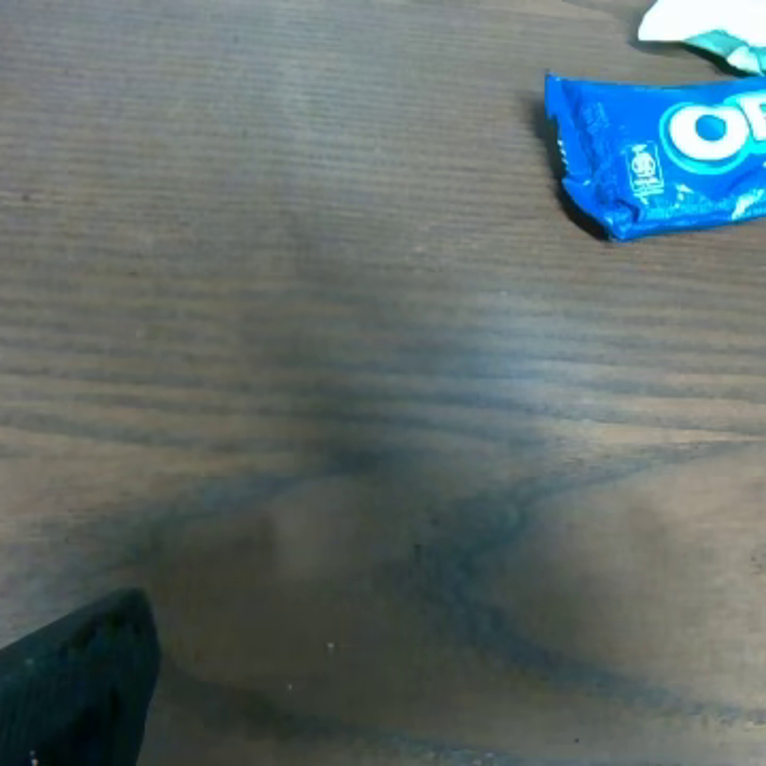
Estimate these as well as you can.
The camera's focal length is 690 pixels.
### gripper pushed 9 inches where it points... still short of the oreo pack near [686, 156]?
no

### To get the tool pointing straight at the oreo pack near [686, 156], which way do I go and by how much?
right: 2.5 inches; up: 1.6 inches

